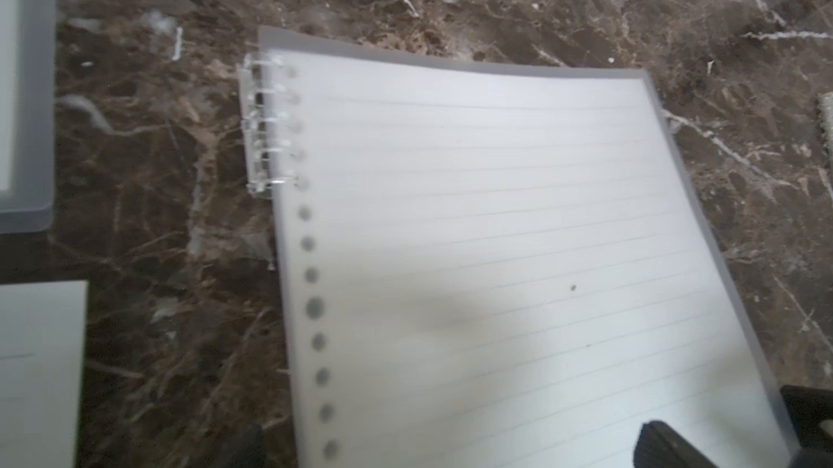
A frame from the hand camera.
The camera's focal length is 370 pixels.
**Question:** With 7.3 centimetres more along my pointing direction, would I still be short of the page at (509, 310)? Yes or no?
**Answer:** No.

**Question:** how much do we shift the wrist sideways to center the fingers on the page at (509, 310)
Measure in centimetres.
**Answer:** right by 2.4

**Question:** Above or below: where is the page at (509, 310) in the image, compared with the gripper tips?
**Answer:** Above.

